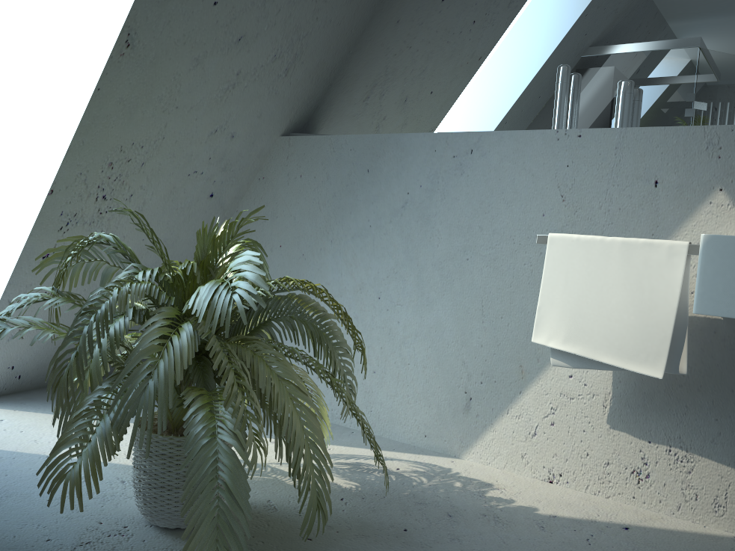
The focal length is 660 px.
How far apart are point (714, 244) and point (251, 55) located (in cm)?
174

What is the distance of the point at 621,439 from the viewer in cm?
218

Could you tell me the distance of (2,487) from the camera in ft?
6.57

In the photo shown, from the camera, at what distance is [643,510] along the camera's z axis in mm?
2143

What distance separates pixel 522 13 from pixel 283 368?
5.37 ft

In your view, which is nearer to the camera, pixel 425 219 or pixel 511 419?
pixel 511 419

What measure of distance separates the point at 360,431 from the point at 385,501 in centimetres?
69

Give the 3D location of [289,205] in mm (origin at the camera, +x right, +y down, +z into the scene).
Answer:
(-345, -312, 2942)

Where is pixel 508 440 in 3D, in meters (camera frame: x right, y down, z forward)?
(0.51, 0.60, 2.41)

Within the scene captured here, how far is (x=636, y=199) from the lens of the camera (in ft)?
7.01

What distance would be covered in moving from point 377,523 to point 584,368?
2.61 feet

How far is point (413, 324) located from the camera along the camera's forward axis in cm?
261

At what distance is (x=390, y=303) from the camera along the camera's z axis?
267 cm

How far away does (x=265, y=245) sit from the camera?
9.94ft

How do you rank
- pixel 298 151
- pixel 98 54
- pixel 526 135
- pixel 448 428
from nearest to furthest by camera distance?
1. pixel 98 54
2. pixel 526 135
3. pixel 448 428
4. pixel 298 151

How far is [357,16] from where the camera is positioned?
2.75m

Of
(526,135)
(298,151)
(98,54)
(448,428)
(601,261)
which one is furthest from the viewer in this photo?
(298,151)

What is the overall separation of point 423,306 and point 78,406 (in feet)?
4.68

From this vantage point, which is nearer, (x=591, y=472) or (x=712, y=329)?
(x=712, y=329)

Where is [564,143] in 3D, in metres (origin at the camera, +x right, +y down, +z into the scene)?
(0.67, -0.45, 2.26)

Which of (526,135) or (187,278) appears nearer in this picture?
(187,278)

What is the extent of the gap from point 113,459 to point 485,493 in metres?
1.27

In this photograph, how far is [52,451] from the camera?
1.37m
